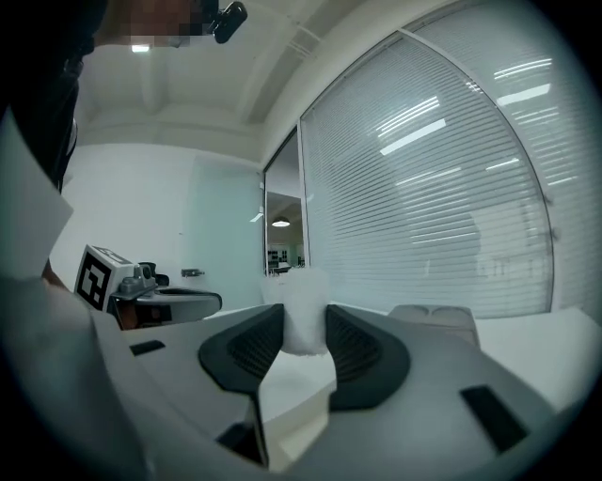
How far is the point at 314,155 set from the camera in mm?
898

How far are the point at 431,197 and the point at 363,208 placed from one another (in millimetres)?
283

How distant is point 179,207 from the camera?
113.8 cm

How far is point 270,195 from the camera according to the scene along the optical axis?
6.535 feet

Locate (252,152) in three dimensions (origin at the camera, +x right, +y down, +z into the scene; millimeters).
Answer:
(-754, -1237, 1843)

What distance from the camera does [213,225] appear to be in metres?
1.334

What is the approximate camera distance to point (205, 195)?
1.302 meters

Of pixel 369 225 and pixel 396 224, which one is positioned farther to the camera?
pixel 369 225

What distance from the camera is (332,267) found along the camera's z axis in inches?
29.71

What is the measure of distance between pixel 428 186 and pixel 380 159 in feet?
0.786

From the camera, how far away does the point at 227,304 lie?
131.5 centimetres

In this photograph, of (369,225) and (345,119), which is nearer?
(369,225)

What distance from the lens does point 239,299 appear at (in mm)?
1398

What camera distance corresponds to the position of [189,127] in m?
1.315

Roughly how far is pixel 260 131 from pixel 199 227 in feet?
5.861

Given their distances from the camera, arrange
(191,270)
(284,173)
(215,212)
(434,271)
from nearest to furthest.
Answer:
(434,271) → (191,270) → (215,212) → (284,173)

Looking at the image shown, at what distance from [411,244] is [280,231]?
369.6cm

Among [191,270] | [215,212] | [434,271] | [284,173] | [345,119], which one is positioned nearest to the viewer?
[434,271]

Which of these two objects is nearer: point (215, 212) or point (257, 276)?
point (215, 212)

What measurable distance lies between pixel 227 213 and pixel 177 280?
0.854 meters

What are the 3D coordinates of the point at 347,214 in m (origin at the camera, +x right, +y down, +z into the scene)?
(0.217, -0.109, 0.683)

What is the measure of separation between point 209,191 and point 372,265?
5.369ft

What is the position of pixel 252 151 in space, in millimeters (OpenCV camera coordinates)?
(-757, -1255, 1845)
